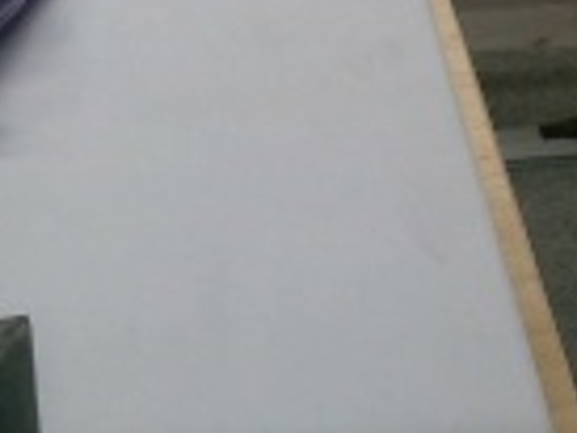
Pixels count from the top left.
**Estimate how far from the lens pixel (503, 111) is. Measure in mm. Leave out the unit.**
1476

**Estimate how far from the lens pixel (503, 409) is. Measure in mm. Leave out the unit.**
153

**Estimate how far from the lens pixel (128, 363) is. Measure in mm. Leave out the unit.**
172

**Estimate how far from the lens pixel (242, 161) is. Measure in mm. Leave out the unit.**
224

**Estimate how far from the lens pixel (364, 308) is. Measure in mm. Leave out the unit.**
177

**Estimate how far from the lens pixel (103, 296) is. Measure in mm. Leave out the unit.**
189

